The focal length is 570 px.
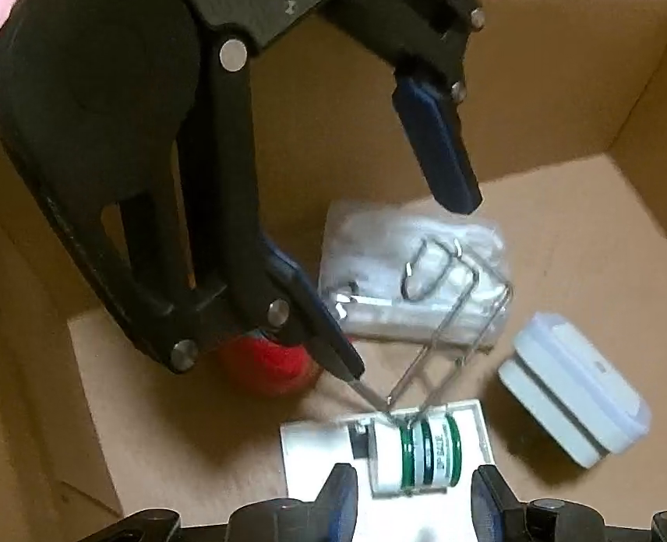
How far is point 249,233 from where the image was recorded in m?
0.12

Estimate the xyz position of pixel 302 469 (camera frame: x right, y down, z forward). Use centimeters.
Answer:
(-1.2, 7.3, 20.9)

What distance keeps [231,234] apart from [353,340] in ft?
0.44

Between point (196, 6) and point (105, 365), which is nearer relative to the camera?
point (196, 6)

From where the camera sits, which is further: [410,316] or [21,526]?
[410,316]

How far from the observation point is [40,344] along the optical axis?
19.6cm

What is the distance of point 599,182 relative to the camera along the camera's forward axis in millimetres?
305

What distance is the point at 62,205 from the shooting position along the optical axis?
0.291 ft

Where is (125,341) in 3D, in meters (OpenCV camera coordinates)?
(-0.090, 0.028, 0.242)

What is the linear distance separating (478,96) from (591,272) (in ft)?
0.34

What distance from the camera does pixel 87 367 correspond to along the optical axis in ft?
0.77

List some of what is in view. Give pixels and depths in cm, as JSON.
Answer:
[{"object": "green-and-white spool", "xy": [421, 448], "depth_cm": 19.7}, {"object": "white square night light", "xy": [573, 401], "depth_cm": 17.5}]

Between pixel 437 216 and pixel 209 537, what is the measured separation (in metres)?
0.19

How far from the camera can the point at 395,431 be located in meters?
0.20

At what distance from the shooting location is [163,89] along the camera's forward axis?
98 mm

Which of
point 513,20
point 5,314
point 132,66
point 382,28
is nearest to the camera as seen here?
point 132,66

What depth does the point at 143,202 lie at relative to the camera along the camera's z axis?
103mm

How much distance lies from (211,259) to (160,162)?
3.0 centimetres
